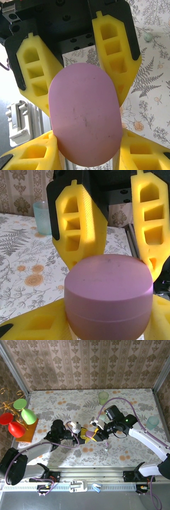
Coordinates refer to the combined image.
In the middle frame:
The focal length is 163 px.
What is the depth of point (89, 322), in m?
0.060
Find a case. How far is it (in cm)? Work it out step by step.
Pixel: (109, 286)
Edge pixels: (64, 299), (152, 299)
Size in the image = 152 - 64 = 88 px
Actual size ≈ 3.7 cm
Distance = focal length * actual size / size in the image = 163 * 3.7 / 88 = 6.9 cm
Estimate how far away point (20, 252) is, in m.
0.456
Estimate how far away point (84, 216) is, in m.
0.100
